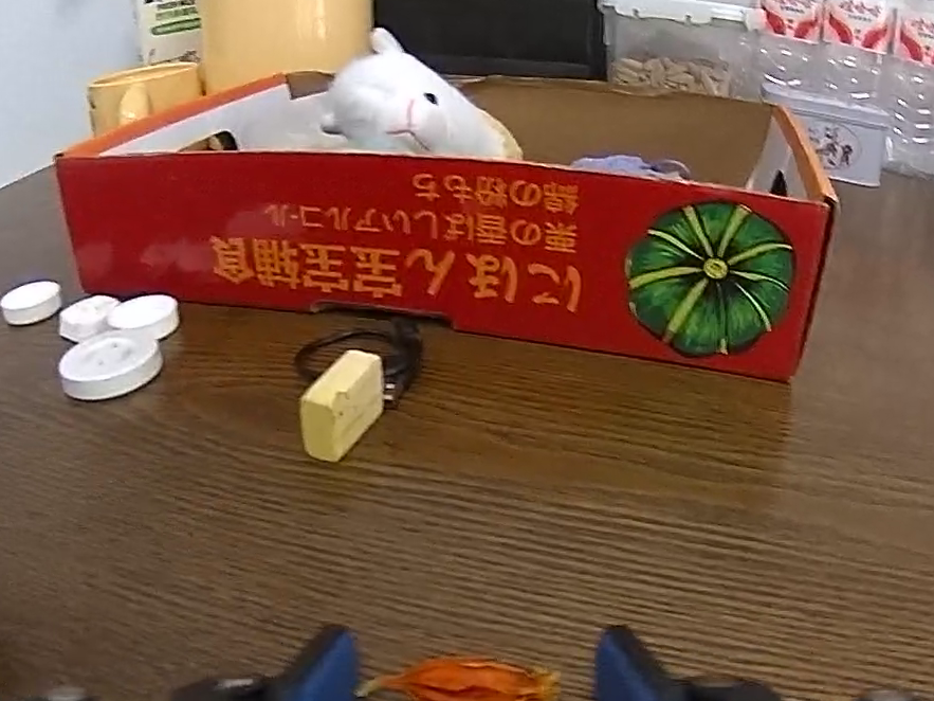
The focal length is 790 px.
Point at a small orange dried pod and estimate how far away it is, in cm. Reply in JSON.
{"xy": [472, 689], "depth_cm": 16.0}
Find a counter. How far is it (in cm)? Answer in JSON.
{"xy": [900, 523], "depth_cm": 21.1}
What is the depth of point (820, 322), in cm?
32.5
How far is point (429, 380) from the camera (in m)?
0.274
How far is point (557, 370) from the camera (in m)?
0.280
